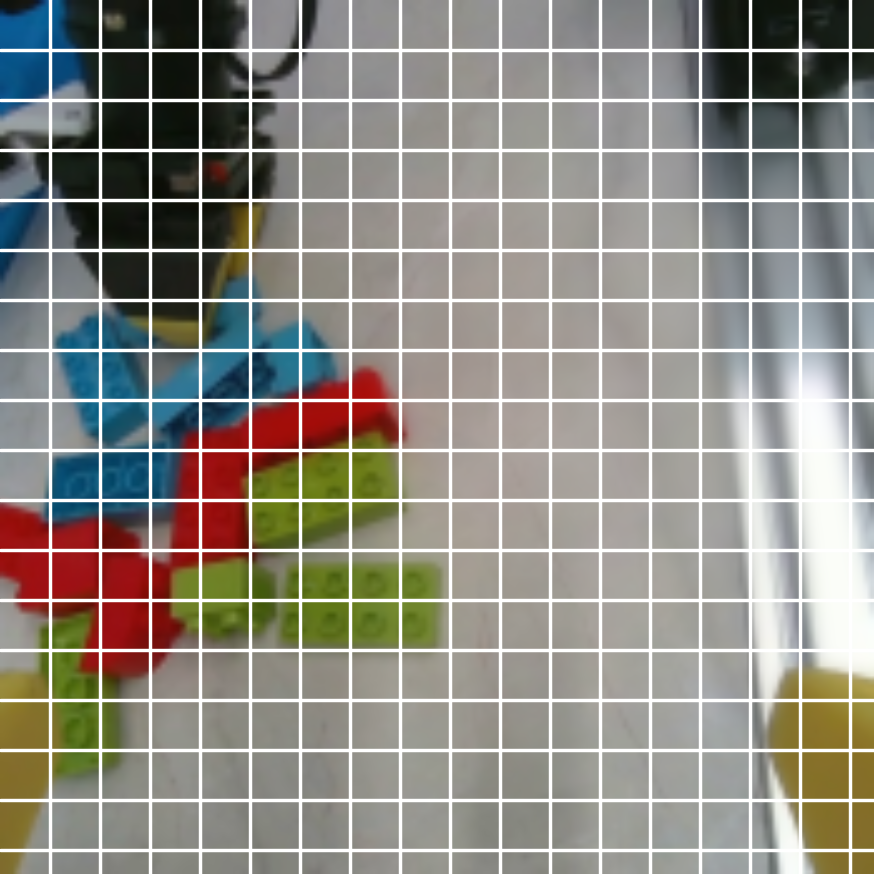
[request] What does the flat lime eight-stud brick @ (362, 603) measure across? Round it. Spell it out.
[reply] Three centimetres.
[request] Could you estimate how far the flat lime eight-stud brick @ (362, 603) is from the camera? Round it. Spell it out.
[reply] Twenty-eight centimetres.
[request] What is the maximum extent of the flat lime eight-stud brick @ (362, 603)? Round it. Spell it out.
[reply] Six centimetres.
